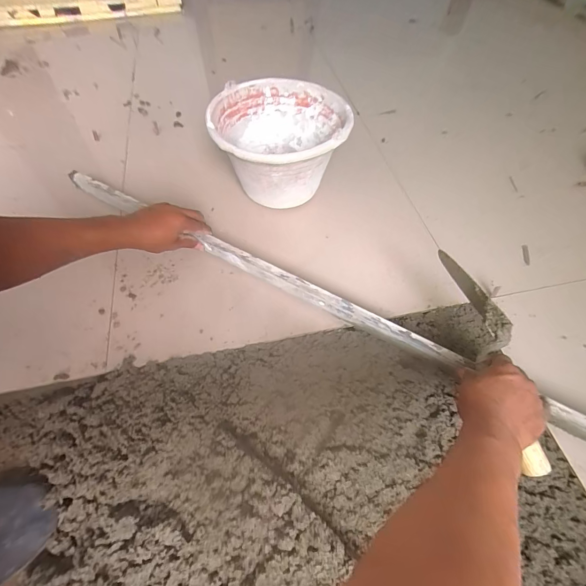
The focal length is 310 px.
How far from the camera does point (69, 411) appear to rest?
0.452 meters

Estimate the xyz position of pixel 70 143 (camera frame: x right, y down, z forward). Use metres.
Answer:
(-0.603, -0.404, 0.859)

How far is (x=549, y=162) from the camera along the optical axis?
767 mm

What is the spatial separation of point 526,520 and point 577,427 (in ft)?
0.436

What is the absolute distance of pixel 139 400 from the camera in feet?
1.434

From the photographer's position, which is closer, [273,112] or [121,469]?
[121,469]

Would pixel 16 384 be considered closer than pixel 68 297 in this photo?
Yes

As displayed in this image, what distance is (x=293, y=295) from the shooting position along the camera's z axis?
1.735 feet

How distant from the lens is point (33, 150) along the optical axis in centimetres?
87.8

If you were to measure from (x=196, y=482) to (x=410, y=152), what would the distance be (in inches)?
32.22

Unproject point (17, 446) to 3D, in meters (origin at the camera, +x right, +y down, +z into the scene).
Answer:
(-0.383, 0.213, 0.440)

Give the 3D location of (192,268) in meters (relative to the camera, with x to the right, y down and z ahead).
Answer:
(-0.177, -0.043, 0.559)

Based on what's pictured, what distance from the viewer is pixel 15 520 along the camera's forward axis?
375 millimetres

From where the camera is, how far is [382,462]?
40.6 centimetres

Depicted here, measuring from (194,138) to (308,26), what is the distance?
31.52 inches

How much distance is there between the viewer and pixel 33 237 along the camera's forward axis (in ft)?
1.244

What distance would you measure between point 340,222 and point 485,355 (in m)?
0.345

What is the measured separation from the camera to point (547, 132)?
83.2 cm

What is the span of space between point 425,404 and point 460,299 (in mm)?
199

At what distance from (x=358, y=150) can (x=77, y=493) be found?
2.403 ft

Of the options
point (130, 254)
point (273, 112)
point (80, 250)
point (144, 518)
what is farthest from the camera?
point (273, 112)

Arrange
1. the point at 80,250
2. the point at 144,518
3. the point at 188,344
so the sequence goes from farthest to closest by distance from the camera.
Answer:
the point at 188,344
the point at 80,250
the point at 144,518

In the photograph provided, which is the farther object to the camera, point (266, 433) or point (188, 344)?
point (188, 344)
